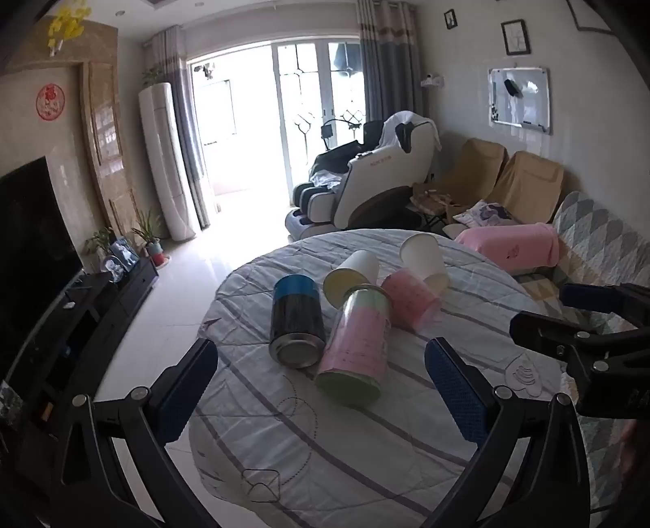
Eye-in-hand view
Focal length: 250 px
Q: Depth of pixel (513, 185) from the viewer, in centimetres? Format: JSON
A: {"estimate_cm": 116.7}
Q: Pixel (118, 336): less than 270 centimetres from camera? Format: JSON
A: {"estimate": true}
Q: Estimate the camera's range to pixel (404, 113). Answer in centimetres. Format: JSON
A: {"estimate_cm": 182.3}
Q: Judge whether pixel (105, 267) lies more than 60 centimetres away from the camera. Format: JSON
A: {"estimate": true}
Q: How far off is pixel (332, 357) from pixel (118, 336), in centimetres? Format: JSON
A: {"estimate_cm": 162.0}
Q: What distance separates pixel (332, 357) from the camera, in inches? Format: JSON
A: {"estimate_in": 8.7}
